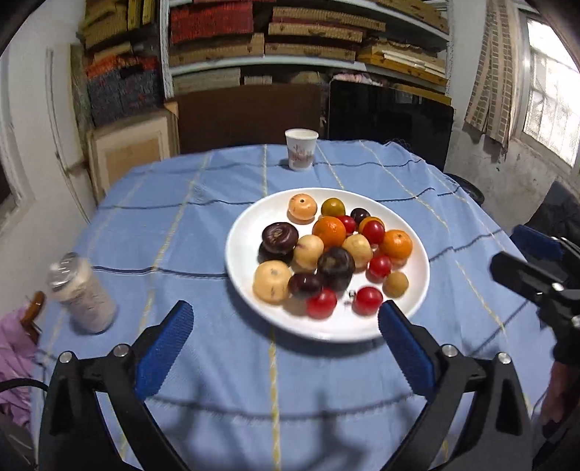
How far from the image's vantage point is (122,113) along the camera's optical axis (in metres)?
0.986

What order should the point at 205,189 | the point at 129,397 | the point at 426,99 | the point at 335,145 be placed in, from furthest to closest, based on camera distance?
the point at 426,99
the point at 335,145
the point at 205,189
the point at 129,397

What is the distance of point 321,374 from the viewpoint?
0.613 ft

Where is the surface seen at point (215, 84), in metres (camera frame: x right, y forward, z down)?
(-0.417, 1.033, -0.860)

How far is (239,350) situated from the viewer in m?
0.202

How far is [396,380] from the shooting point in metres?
0.176

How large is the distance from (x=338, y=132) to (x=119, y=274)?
4.192 feet

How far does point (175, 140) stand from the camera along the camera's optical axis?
3.511 ft

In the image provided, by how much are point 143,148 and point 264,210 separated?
1.150 metres

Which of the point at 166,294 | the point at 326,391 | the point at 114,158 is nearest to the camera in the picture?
the point at 326,391

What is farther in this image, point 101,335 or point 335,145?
point 335,145

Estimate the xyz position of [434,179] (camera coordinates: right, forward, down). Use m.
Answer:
(0.384, 0.505, -0.149)

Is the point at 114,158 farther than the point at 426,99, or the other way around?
the point at 426,99

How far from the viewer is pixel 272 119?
3.837 ft

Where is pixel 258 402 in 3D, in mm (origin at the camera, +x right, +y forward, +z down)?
(-28, 163, 150)

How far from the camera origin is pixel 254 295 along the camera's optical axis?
218mm

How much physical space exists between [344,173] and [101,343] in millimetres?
548

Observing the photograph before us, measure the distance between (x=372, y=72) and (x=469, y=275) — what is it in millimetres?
1385

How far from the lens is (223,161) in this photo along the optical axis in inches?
21.02

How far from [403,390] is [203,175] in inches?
20.74

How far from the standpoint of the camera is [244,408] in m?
0.157

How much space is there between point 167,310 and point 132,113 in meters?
1.426

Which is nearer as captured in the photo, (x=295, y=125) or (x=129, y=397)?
(x=129, y=397)
